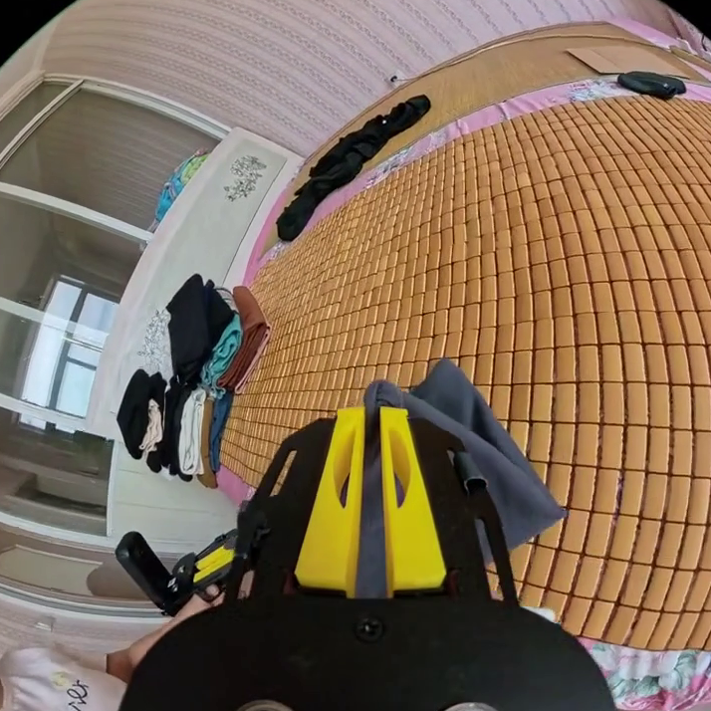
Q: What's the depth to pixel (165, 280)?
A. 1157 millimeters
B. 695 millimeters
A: A.
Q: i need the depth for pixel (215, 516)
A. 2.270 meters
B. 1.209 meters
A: B.
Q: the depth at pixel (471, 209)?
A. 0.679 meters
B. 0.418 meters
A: B.
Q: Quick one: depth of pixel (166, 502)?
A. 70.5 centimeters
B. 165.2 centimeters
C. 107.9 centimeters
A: C.
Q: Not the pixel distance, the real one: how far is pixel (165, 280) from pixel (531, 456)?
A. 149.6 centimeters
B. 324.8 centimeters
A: A.
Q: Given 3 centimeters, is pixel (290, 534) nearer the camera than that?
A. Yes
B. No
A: B.
